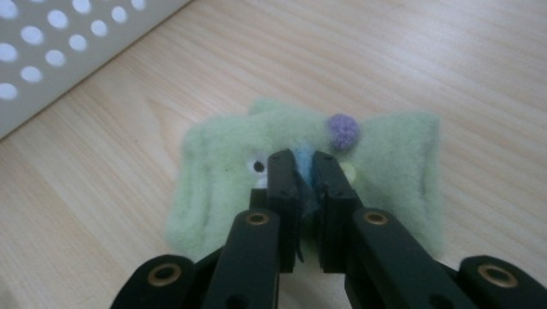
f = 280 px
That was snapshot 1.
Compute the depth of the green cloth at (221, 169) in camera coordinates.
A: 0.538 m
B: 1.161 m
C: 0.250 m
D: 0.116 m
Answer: D
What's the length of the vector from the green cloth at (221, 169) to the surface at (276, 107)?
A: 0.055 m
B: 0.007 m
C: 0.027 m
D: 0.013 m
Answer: A
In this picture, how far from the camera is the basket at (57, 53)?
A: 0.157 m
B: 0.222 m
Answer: A
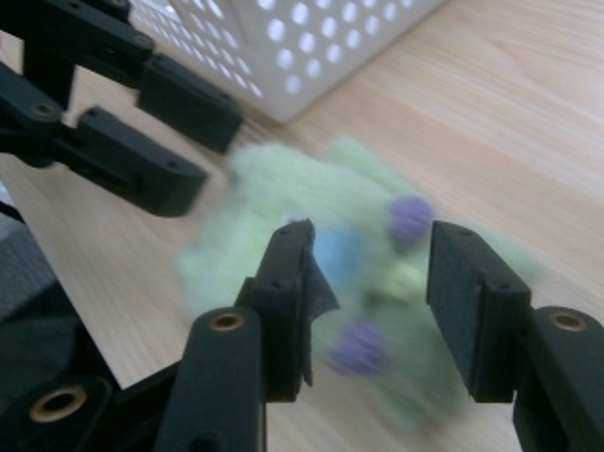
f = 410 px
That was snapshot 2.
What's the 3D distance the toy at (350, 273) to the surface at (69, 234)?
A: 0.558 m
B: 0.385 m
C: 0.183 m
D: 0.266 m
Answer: C
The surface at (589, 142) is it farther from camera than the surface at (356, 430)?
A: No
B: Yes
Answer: B
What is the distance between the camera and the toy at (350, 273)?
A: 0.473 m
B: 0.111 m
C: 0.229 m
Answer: B
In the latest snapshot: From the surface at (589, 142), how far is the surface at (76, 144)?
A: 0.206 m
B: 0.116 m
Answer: A
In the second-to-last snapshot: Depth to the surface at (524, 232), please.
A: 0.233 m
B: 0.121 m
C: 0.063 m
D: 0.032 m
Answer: B
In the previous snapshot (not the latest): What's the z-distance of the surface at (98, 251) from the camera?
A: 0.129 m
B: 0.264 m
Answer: A
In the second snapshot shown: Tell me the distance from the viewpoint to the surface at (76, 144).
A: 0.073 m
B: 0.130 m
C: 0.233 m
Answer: B
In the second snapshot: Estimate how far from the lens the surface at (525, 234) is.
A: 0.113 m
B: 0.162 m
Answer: B
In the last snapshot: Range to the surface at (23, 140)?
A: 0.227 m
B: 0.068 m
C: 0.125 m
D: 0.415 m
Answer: C
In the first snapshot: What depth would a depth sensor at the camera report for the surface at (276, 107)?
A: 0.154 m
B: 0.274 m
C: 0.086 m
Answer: A
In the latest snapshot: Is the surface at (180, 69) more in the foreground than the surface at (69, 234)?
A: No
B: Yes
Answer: B
